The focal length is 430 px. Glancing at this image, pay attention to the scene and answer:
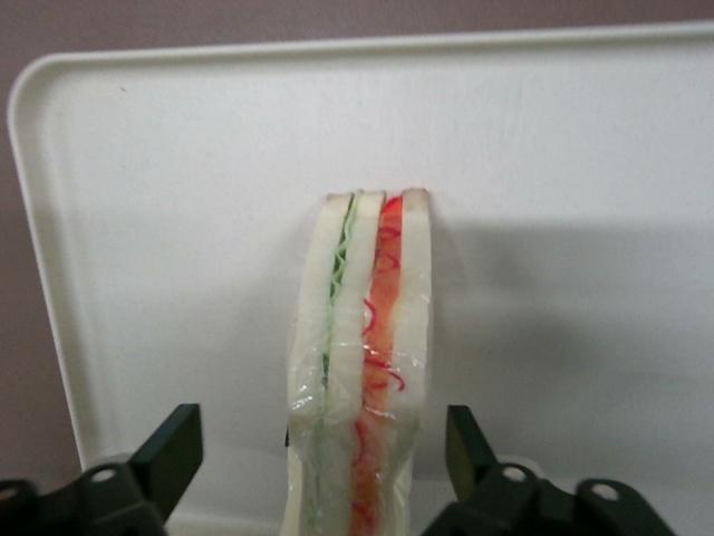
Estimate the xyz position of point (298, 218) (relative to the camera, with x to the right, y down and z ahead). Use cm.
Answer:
(-2.9, -2.6, 20.6)

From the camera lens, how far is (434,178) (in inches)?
7.59

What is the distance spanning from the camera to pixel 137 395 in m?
0.25

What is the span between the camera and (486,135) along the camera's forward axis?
18.5 cm

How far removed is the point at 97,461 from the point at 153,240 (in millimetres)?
146

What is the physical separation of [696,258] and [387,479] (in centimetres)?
16.1

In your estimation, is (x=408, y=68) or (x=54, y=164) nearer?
(x=408, y=68)

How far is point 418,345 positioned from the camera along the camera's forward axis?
14.3 cm

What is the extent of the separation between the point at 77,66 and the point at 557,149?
221 mm

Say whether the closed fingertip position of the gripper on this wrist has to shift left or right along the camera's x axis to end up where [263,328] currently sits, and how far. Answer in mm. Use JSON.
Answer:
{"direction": "left", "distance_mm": 38}

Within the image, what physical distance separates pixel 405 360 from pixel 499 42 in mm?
134

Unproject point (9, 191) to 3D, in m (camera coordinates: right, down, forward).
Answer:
(-0.184, -0.043, 0.227)

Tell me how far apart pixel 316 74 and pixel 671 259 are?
0.17 m

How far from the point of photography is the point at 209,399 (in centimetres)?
24.0

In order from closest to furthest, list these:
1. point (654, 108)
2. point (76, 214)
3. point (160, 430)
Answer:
point (160, 430) < point (654, 108) < point (76, 214)

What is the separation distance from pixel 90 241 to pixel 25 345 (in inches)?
3.33

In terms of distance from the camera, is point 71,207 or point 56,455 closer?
point 71,207

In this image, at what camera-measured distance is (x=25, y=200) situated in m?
0.22

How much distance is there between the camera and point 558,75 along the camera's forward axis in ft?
0.58

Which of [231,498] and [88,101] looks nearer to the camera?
[88,101]

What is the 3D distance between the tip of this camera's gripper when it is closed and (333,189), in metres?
0.10

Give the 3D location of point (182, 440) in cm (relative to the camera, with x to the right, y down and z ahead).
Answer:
(-5.5, 5.2, 13.3)

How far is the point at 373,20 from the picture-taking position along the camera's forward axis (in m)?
0.18

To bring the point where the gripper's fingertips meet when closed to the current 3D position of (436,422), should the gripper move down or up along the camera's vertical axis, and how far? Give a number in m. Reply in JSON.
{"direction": "down", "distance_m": 0.025}

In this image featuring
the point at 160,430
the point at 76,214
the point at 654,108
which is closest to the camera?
the point at 160,430

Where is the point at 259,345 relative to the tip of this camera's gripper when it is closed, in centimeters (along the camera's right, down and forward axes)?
(-4.1, -1.5, 6.4)

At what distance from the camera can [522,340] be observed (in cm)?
20.6
